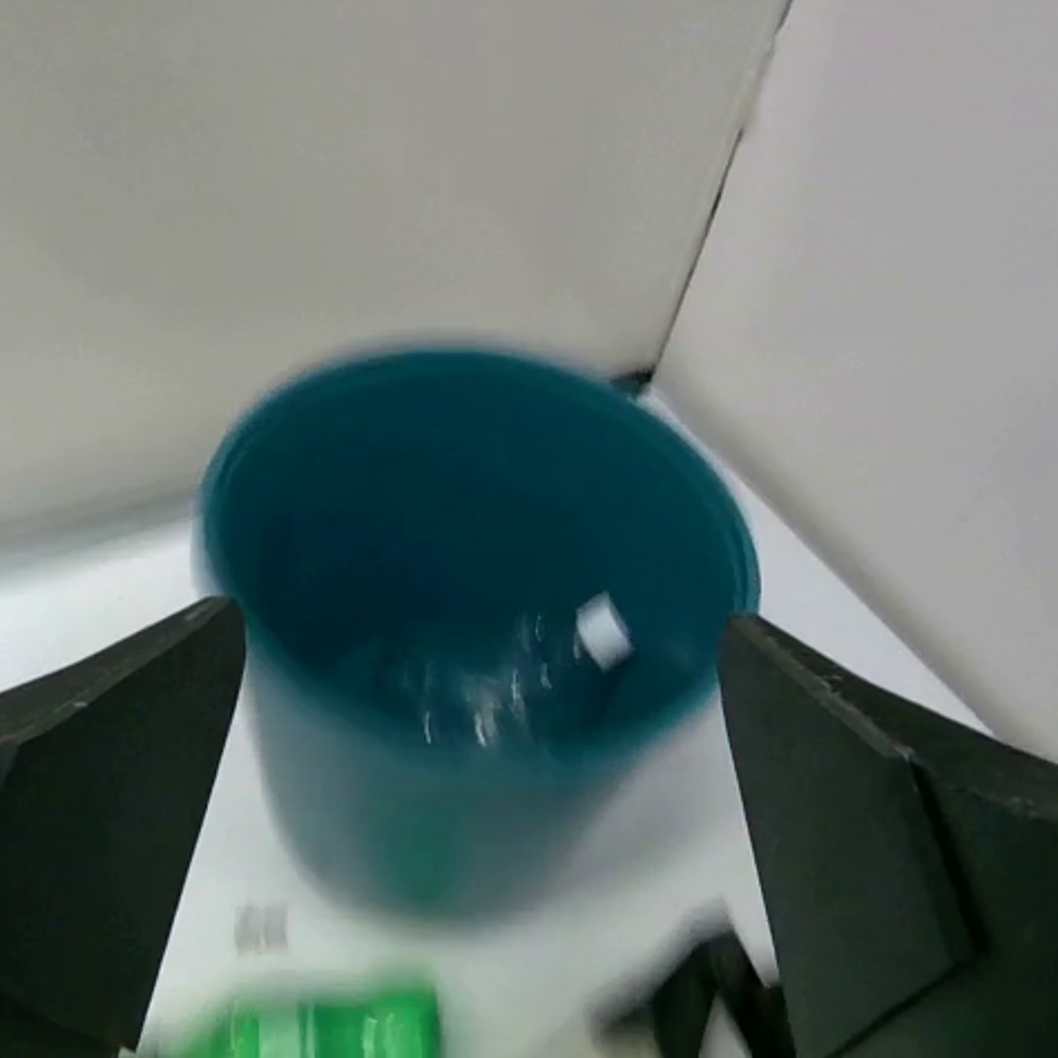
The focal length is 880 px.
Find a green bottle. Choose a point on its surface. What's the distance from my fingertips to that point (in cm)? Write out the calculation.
Where the fingertips would meet: at (475, 628), depth ~ 14.9 cm
Green bottle: at (389, 1023), depth ~ 43.7 cm
Forward = object depth - fingertip depth = 43.7 - 14.9 = 28.8 cm
Right of the fingertips ~ -5.5 cm
Down from the fingertips ~ 23.1 cm
Total distance = sqrt(forward**2 + right**2 + down**2) = sqrt(28.8**2 + (-5.5)**2 + 23.1**2) = 37.3 cm
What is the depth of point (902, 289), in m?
0.670
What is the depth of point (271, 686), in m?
0.314
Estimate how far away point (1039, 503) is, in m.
0.627
